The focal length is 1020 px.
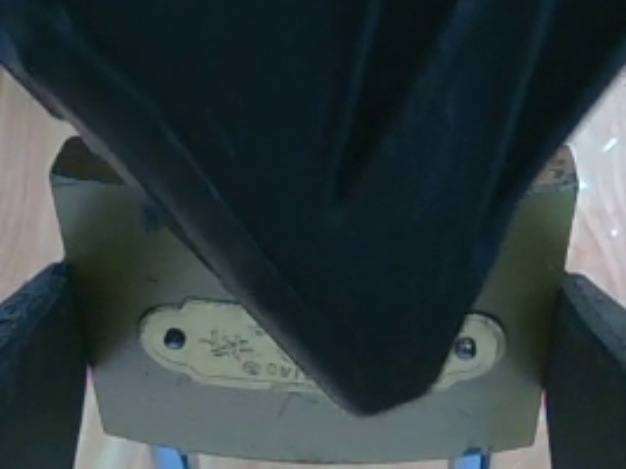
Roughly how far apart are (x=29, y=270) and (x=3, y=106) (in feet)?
0.168

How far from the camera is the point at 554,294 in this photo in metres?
0.134

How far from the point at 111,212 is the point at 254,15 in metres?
0.067

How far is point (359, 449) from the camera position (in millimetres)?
149

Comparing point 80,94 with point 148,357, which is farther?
point 148,357

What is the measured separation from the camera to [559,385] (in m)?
0.133

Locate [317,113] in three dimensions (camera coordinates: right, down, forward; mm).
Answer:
(0, -9, 76)

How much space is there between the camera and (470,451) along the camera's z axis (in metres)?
0.152

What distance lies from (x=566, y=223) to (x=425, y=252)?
4.0 centimetres

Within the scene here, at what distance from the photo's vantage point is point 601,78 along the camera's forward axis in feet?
0.295

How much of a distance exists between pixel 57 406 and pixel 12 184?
0.207 m

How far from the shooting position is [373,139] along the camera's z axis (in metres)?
0.081

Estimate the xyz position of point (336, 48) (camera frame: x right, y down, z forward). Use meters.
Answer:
(0.002, -0.014, 0.074)

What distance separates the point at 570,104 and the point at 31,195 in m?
0.248

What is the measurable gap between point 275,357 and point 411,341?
0.132 feet

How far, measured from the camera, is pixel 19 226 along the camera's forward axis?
31.5 cm

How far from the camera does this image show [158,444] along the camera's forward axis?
0.153 m

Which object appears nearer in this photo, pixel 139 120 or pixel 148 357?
pixel 139 120

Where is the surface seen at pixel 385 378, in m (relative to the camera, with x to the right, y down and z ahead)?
(0.007, 0.014, 0.103)

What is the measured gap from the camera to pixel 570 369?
0.416ft
